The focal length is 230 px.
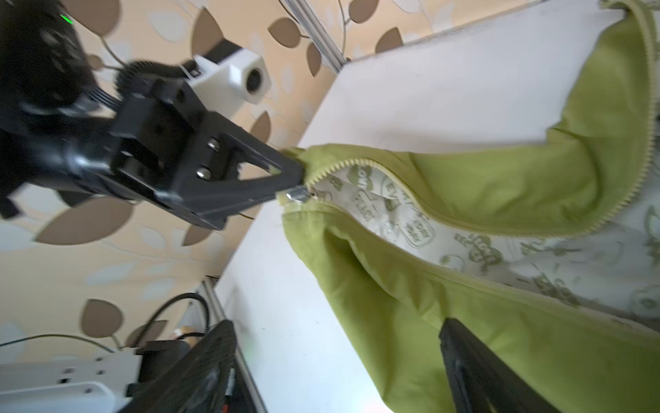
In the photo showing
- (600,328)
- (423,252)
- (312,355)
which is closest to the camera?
(600,328)

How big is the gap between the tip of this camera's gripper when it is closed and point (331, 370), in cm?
26.5

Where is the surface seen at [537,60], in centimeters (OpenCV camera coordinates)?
(27.5, -18.3, 32.0)

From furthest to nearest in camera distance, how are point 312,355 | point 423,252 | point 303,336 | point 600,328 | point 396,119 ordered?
point 396,119 > point 303,336 > point 312,355 > point 423,252 > point 600,328

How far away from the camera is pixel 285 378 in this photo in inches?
13.63

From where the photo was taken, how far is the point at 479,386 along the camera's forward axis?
61 mm

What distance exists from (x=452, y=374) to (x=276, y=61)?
74.2 centimetres

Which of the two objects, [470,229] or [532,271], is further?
[470,229]

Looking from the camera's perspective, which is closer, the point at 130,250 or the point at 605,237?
the point at 605,237

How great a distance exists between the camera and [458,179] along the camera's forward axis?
0.901ft

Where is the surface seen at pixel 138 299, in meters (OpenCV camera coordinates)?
(-0.487, 0.223, 0.559)

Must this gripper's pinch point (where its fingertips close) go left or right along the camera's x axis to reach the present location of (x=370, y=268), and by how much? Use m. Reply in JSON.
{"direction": "right", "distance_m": 0.023}

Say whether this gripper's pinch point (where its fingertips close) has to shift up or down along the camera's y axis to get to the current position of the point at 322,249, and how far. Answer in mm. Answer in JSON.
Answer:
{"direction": "up", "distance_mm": 19}

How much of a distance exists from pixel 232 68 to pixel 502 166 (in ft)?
0.93

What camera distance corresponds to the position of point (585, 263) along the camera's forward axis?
0.638 feet

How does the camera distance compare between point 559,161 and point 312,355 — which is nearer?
point 559,161

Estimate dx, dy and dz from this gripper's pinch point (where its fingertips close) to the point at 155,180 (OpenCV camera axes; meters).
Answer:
(-0.121, -0.063, 0.060)

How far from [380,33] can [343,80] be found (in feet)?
0.47

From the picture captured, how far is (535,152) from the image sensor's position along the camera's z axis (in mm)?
233

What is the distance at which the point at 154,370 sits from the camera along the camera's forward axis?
32.6cm

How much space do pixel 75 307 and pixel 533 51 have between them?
95.0 centimetres

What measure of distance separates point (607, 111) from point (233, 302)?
0.65m

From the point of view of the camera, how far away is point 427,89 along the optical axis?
1.408 ft

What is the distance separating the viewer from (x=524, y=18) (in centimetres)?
36.8

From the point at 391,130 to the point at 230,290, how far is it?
0.49 meters

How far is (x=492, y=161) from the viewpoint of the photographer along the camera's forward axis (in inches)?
10.09

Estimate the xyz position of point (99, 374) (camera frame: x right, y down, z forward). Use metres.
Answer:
(-0.304, 0.206, 0.294)
